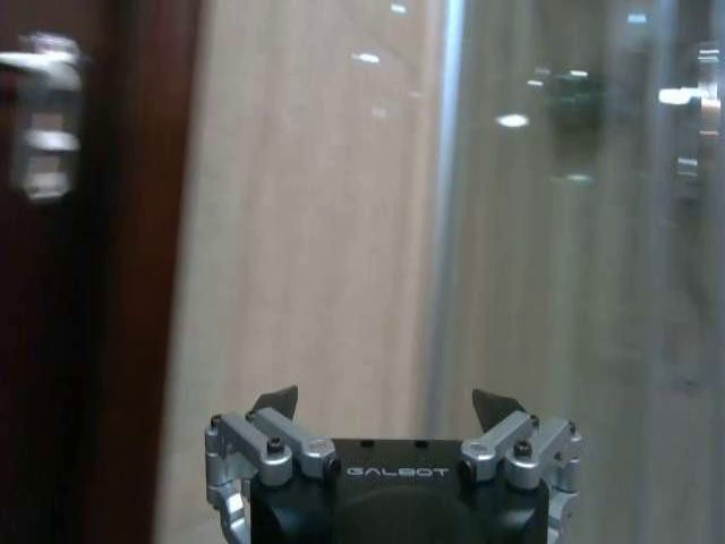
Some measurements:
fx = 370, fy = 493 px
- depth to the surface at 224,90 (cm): 47.7
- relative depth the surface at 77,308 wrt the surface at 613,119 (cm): -16.2
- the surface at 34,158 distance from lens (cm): 42.4
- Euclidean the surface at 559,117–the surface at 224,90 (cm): 57.4
